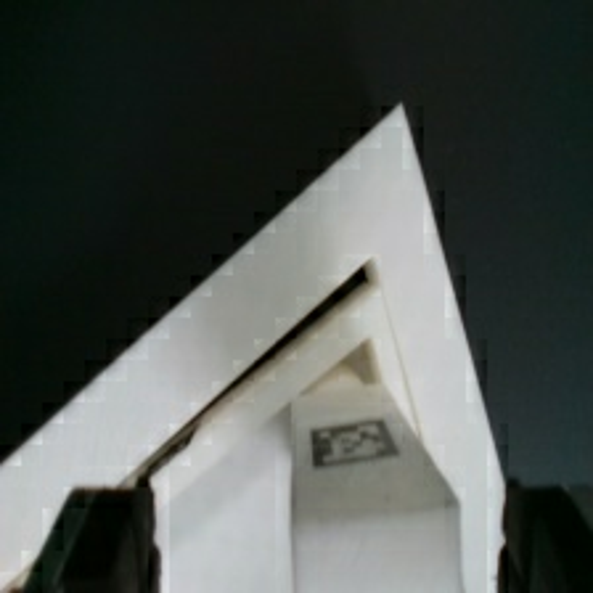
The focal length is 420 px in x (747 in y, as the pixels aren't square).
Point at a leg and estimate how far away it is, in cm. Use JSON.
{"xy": [353, 443], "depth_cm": 11.1}
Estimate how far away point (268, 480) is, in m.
0.16
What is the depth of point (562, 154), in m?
0.16
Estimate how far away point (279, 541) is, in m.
0.16
